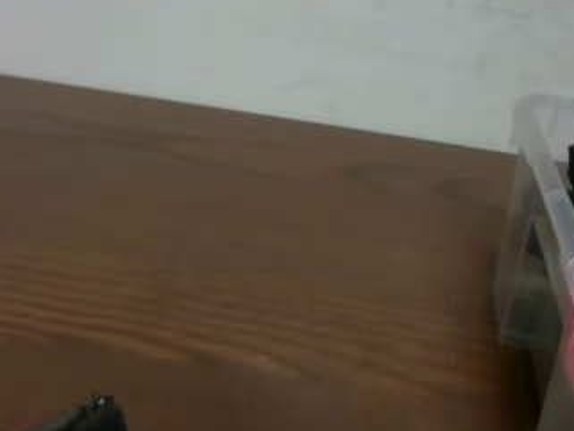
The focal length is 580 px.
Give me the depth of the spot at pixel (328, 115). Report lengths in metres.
0.621m
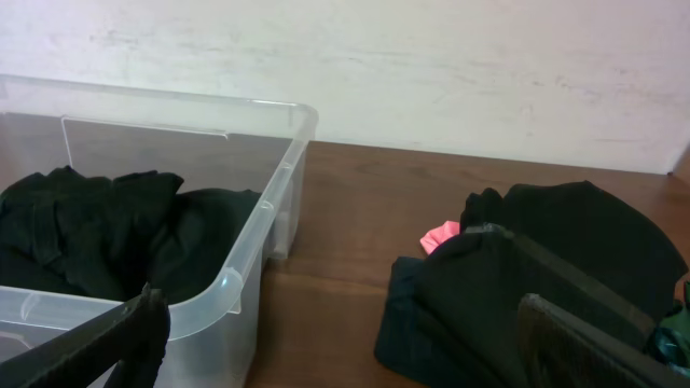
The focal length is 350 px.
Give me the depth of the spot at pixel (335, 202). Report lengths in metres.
0.459m
